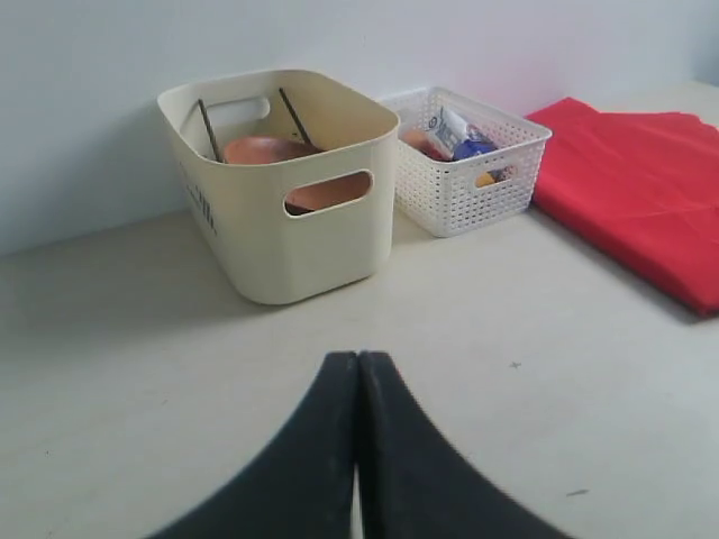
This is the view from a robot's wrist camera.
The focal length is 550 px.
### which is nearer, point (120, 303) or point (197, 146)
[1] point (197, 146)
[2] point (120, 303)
[2] point (120, 303)

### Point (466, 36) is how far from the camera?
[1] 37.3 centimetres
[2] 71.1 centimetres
[2] 71.1 centimetres

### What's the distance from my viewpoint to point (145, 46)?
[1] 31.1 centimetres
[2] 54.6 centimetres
[2] 54.6 centimetres

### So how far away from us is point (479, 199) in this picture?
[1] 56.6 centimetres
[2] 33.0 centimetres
[1] 56.6 centimetres

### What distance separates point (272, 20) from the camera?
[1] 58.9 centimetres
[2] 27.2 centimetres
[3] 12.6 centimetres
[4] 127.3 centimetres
[1] 58.9 centimetres

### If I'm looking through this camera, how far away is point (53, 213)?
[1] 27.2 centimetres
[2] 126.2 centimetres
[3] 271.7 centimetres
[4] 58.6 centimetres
[4] 58.6 centimetres

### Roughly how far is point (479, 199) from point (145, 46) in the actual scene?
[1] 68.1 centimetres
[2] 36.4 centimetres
[2] 36.4 centimetres

